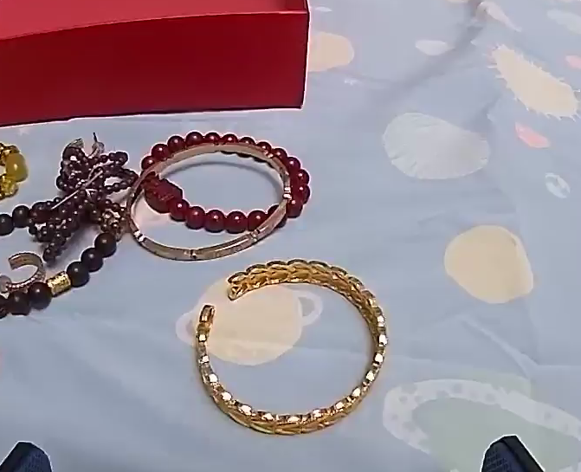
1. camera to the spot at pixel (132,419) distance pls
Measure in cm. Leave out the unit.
14.2
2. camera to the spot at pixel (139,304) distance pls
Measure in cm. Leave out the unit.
17.0
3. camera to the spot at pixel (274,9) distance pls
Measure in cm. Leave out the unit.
33.5
